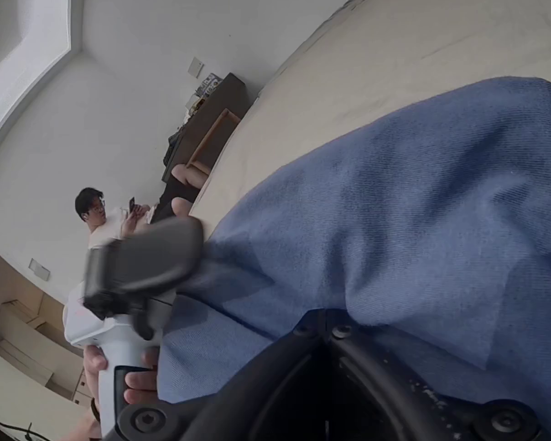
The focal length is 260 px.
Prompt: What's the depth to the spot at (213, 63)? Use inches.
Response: 62.7

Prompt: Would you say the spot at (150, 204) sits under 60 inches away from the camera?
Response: no

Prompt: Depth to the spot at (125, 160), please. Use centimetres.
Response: 207.4

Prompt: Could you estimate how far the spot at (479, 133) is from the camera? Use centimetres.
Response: 6.7

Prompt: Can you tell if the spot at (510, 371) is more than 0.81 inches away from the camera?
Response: yes

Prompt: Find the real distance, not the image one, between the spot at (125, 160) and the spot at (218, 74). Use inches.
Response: 44.5

